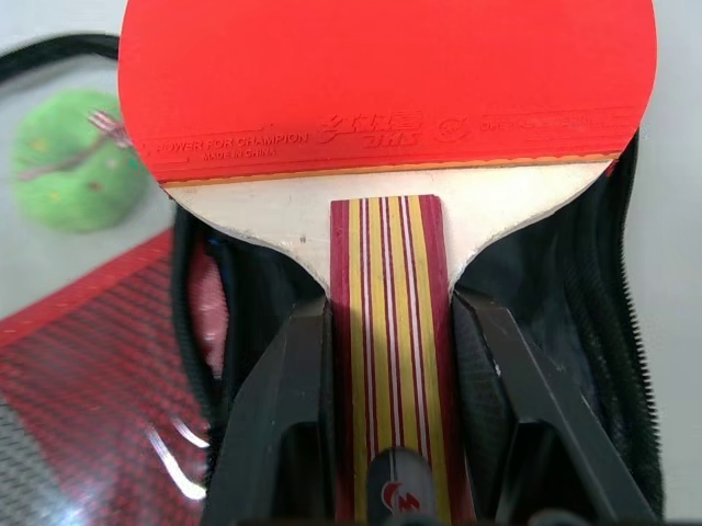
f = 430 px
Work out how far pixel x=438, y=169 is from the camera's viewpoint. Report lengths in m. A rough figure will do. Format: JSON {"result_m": 0.10}
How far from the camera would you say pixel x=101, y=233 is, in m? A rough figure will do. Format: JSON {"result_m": 0.19}
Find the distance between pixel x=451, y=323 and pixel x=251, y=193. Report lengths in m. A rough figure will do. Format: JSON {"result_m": 0.06}
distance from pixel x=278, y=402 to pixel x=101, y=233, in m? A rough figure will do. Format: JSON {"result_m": 0.16}
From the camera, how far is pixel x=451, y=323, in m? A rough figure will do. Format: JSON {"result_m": 0.09}
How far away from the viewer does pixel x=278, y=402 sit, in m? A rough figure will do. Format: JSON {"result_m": 0.06}
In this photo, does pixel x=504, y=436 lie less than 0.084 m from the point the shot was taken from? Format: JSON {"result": true}
